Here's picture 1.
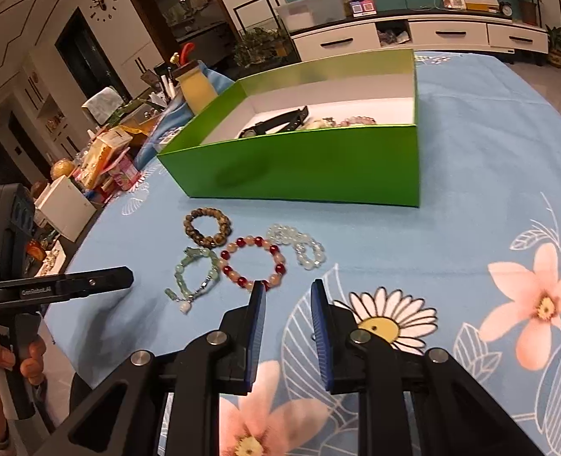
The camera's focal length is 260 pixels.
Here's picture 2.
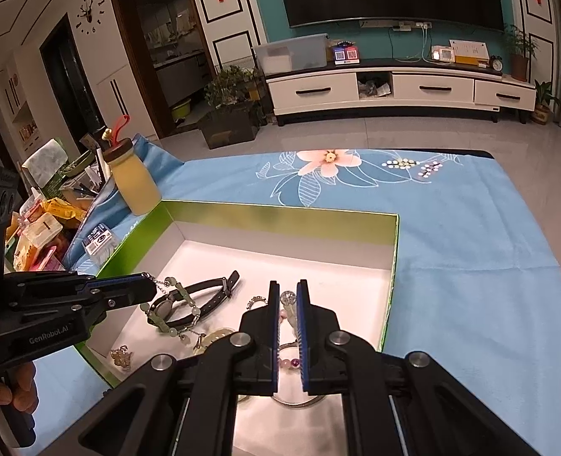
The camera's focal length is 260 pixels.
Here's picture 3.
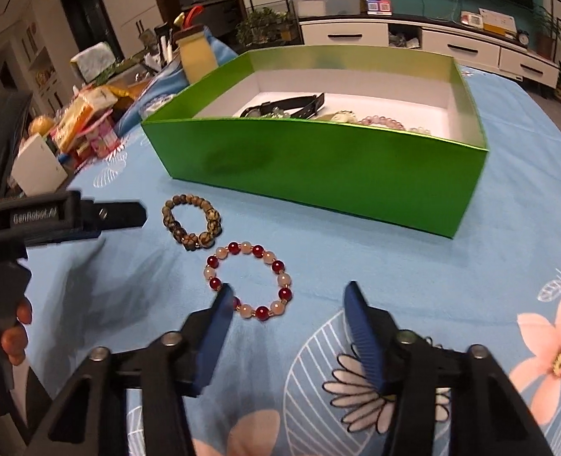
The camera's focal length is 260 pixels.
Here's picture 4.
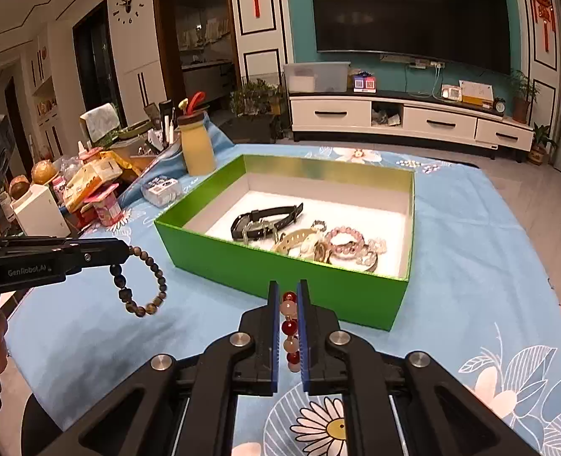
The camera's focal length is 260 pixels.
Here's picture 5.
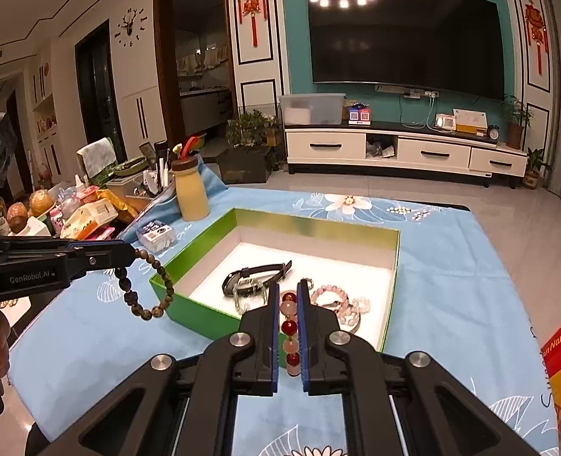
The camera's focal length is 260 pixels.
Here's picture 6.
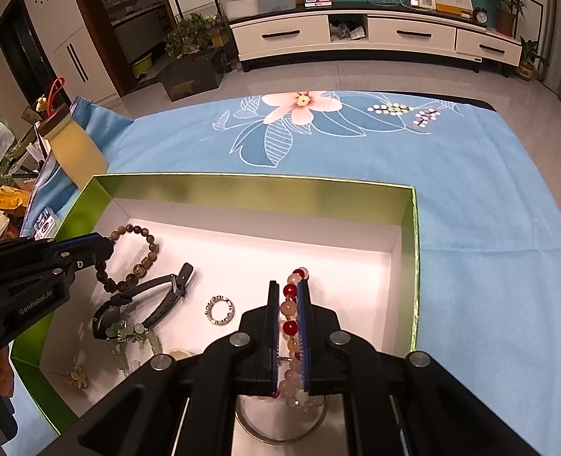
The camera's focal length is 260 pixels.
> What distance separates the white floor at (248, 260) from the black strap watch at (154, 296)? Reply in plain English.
The distance of the white floor at (248, 260) from the black strap watch at (154, 296) is about 9.0 cm.
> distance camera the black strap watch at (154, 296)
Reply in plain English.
The z-distance from the camera to the black strap watch at (154, 296) is 20.0 cm.
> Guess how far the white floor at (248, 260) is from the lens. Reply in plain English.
Seen from the camera, the white floor at (248, 260) lies at a depth of 20.2 cm.
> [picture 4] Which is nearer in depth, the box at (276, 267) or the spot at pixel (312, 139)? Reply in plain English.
Of the box at (276, 267) and the spot at pixel (312, 139), the camera is closer to the box at (276, 267).
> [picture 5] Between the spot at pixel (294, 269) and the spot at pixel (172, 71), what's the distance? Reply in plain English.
distance from the spot at pixel (294, 269) to the spot at pixel (172, 71) is roughly 286.6 cm
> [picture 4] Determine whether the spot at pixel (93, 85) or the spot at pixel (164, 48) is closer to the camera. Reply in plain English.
Comparing how far the spot at pixel (93, 85) and the spot at pixel (164, 48) are from the camera, the nearer is the spot at pixel (164, 48).
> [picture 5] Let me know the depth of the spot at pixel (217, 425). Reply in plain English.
The spot at pixel (217, 425) appears at a camera distance of 4.3 cm.
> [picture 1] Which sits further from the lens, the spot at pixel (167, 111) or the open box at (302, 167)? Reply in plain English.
Depth comparison of the open box at (302, 167) and the spot at pixel (167, 111): the farther is the spot at pixel (167, 111).
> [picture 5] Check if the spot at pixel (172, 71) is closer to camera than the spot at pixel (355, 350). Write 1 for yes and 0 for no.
0
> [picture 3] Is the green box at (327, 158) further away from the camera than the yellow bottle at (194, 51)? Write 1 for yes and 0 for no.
0
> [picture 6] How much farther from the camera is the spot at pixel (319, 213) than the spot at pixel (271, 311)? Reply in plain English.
From the camera, the spot at pixel (319, 213) is more distant than the spot at pixel (271, 311) by 6.6 cm.
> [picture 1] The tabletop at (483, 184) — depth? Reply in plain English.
Relative to the camera, the tabletop at (483, 184) sits at a depth of 16.7 cm.
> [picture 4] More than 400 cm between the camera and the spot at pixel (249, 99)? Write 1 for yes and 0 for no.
0
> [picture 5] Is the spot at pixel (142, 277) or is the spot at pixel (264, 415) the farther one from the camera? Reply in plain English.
Of the spot at pixel (142, 277) and the spot at pixel (264, 415), the one sitting further away is the spot at pixel (142, 277).
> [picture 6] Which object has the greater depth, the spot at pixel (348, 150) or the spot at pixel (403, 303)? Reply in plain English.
Measured from the camera, the farther of the spot at pixel (348, 150) and the spot at pixel (403, 303) is the spot at pixel (348, 150).
